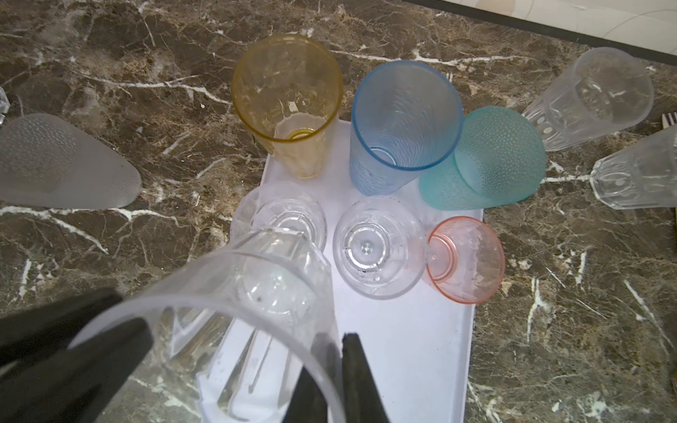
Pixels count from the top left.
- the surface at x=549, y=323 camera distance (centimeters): 31
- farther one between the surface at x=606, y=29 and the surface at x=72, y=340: surface at x=606, y=29
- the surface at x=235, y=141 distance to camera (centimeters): 33
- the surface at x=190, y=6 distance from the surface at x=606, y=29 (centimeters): 61
